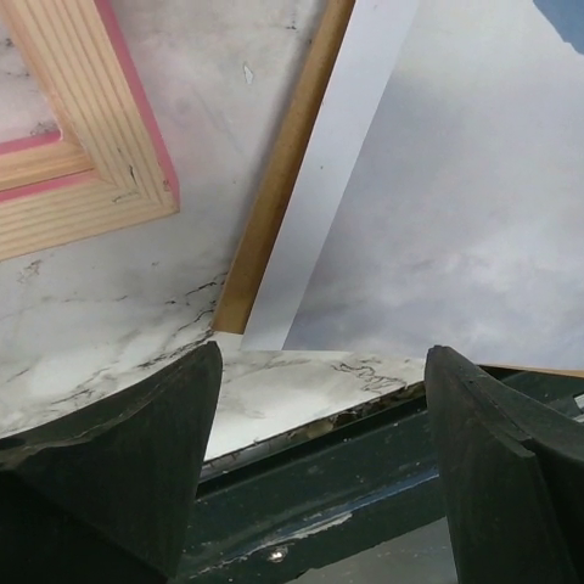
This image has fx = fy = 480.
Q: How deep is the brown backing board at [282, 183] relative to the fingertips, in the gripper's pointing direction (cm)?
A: 3.3
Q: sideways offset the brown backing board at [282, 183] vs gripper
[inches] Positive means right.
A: -0.5
